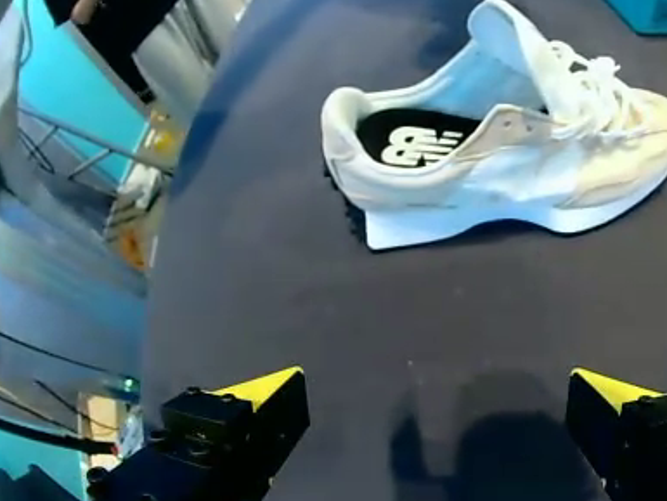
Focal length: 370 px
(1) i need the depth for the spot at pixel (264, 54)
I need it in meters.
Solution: 0.535 m from the camera.
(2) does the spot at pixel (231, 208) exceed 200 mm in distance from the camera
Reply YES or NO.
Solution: YES.
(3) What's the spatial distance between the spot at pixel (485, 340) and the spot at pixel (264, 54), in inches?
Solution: They're about 21.2 in apart.
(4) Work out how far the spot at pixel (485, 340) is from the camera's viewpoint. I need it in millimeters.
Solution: That's 233 mm.
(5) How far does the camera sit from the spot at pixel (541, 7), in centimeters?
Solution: Around 34.9 cm.
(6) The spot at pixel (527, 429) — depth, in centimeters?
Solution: Roughly 19.7 cm.
